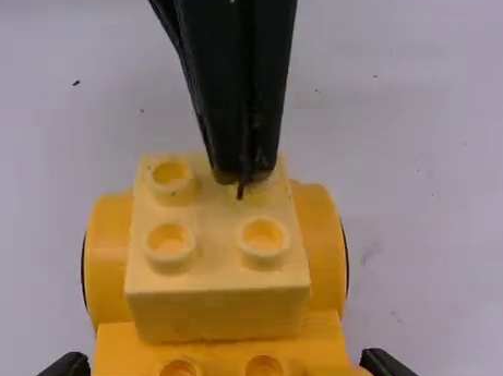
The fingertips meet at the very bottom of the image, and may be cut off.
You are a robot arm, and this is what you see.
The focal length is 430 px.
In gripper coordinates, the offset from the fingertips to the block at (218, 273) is 2 millimetres left, 30 millimetres up and 5 millimetres back.
